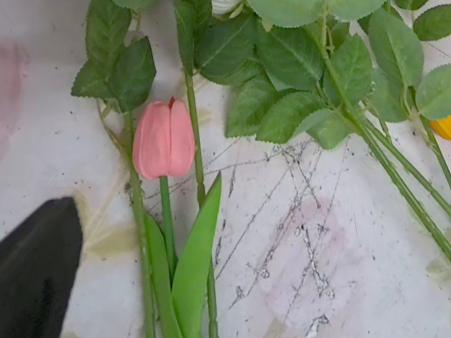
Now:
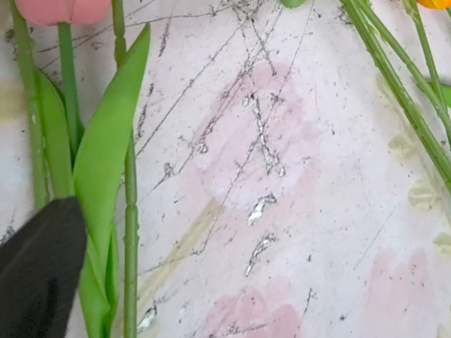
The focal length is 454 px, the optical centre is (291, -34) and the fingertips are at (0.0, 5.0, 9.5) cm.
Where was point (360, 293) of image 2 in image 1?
out of view
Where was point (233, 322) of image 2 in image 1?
out of view
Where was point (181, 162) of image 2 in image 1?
[249, 285]
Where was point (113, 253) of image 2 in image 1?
out of view
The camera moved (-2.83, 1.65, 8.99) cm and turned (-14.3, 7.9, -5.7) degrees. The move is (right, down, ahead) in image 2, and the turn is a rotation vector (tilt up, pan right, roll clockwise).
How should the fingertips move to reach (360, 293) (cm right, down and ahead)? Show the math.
Same point in image 1: out of view, so can't triangulate
Depth ≈ 25.2 cm
Right of the camera ≈ 3.9 cm
Down from the camera ≈ 17.0 cm
From the fingertips = (right, down, depth) − fingertips = (3.9, 17.0, 25.2) − (0.0, 5.0, 9.5) = (3.9, 12.0, 15.7) cm
Between the fingers? no
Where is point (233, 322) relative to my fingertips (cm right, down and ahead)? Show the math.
Same point in image 1: out of view, so can't triangulate
Depth ≈ 21.9 cm
Right of the camera ≈ -2.8 cm
Down from the camera ≈ 16.1 cm
From the fingertips = (right, down, depth) − fingertips = (-2.8, 16.1, 21.9) − (0.0, 5.0, 9.5) = (-2.8, 11.1, 12.4) cm
Between the fingers? no
